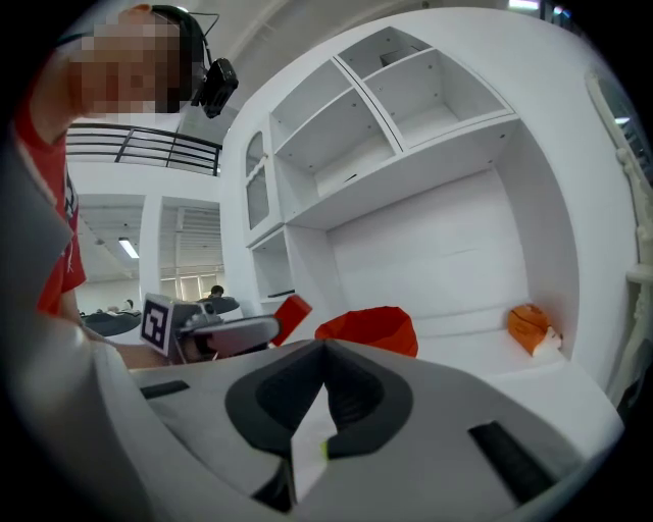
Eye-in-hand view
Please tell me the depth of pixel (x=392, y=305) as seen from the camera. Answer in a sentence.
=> Pixel (x=392, y=305) lies at roughly 51.4 cm from the camera.
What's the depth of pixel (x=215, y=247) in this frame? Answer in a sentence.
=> The camera is separated from pixel (x=215, y=247) by 344.1 cm.
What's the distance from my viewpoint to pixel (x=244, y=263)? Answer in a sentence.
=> The range from the camera to pixel (x=244, y=263) is 124.7 cm.
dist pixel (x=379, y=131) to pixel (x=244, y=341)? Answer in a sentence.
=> The straight-line distance between pixel (x=379, y=131) and pixel (x=244, y=341) is 73.5 cm.
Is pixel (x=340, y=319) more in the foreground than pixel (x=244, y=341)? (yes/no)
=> no
